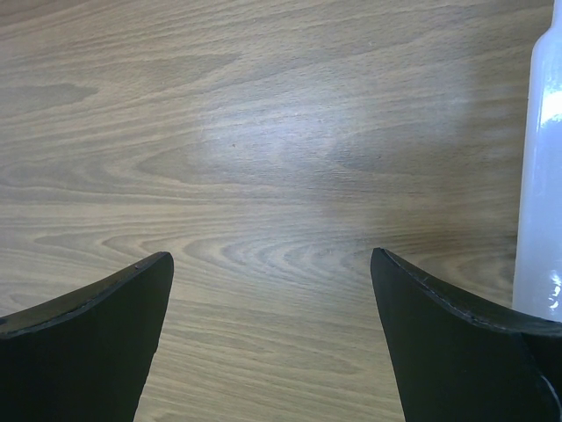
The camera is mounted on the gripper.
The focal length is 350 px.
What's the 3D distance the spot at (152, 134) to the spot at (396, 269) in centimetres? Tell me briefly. Roughly 21.7 centimeters in a straight line.
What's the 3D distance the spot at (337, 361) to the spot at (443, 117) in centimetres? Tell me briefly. Roughly 16.8 centimeters in a straight line.
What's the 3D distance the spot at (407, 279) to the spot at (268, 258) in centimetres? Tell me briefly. Roughly 14.6 centimeters in a straight line.
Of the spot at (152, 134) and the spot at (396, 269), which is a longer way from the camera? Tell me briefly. Farther: the spot at (152, 134)
